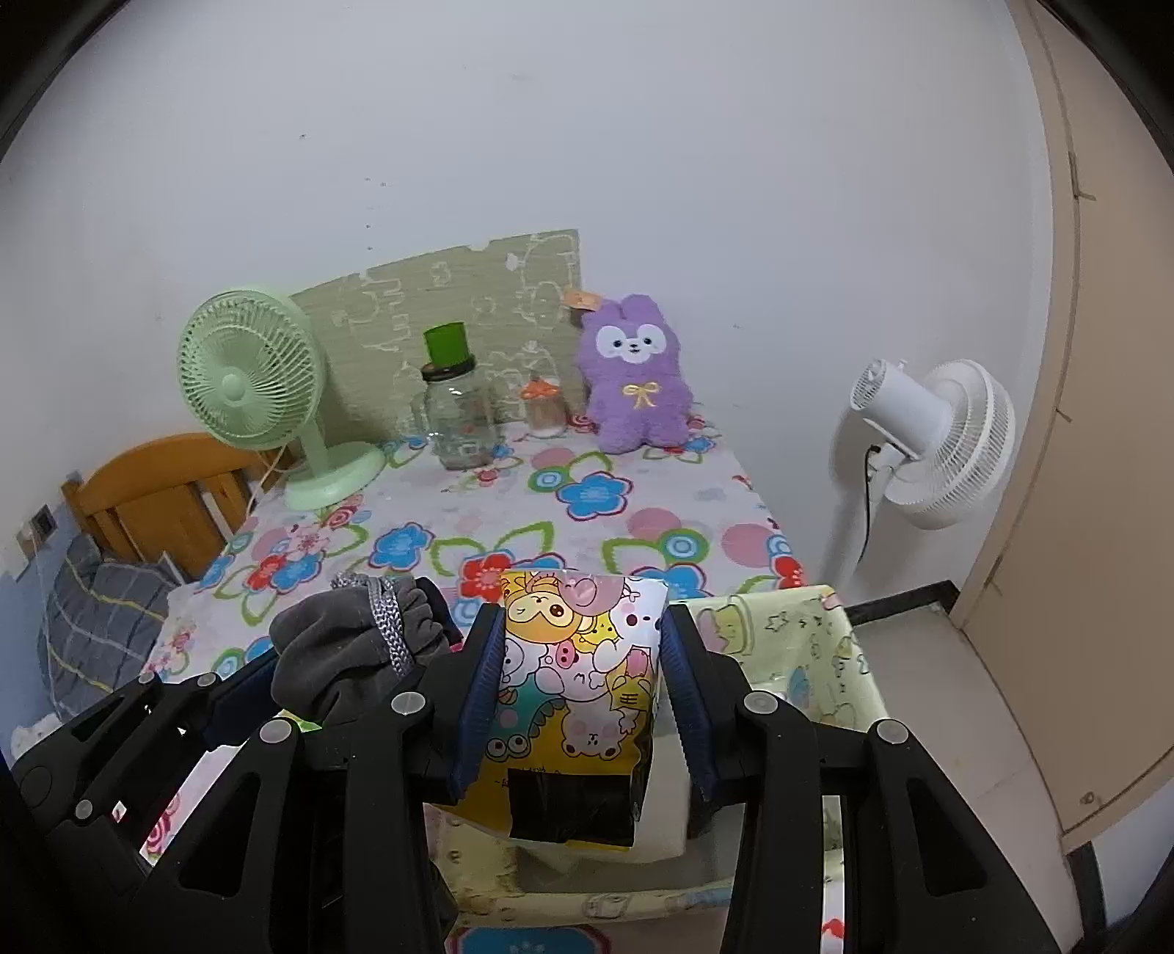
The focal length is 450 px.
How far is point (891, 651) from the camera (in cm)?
101.4
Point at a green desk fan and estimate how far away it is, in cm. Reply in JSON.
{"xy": [257, 390], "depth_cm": 40.9}
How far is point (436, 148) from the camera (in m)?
0.456
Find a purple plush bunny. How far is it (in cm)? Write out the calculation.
Location: (635, 382)
Edge pixels: (586, 384), (680, 367)
Size in the image = sqrt((680 - 586)^2 + (384 - 367)^2) = 96 px
Real size ≈ 12.5 cm
Distance from the camera = focal length * real size / size in the image = 450 * 12.5 / 96 = 58.6 cm
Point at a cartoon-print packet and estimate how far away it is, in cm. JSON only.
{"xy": [580, 676], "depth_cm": 10.6}
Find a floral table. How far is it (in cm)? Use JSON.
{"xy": [412, 544], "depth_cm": 46.1}
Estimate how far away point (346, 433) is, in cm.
69.0
